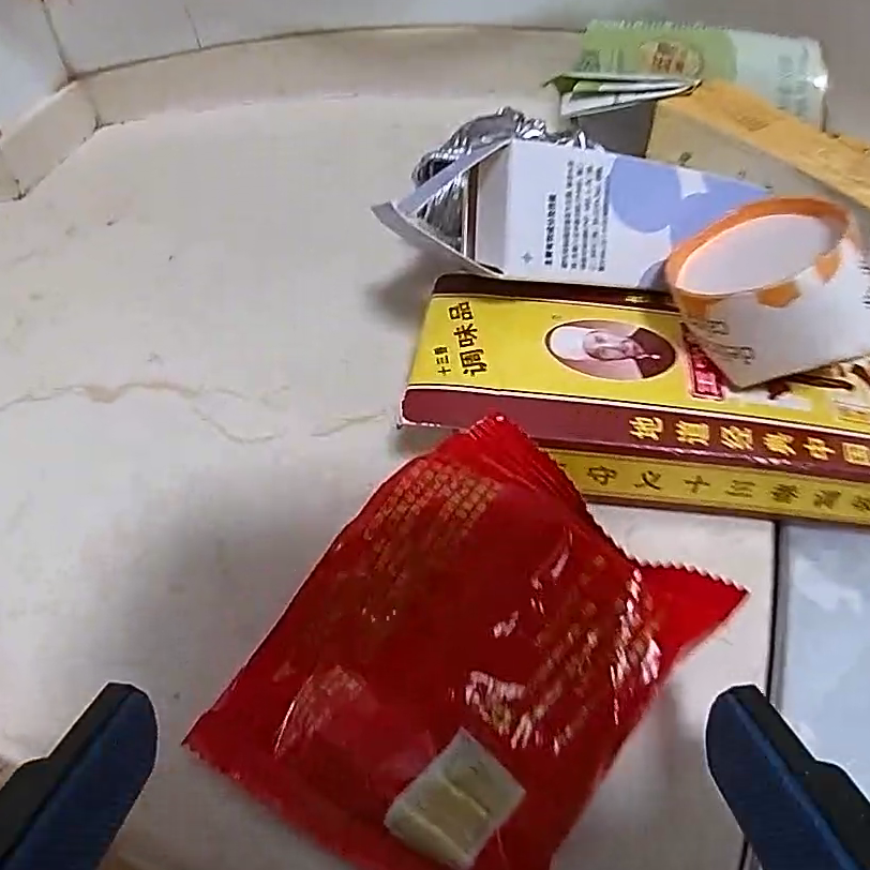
Q1. Estimate the red foil snack packet's real width, not how big it looks in the image. I need it in mm. Answer in JSON.
A1. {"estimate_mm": 73}

Q2. What is the Euclidean distance between the paper cake cup @ (770, 284) and the yellow seasoning box @ (663, 423) (mm)? Answer in JSON.
A2. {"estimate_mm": 40}

Q3. Which is the far one, the red foil snack packet or the cream counter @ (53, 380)? Answer in JSON.
A3. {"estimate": "cream counter"}

Q4. nearer the camera? the white carton or the paper cake cup
Answer in JSON.
A4. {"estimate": "paper cake cup"}

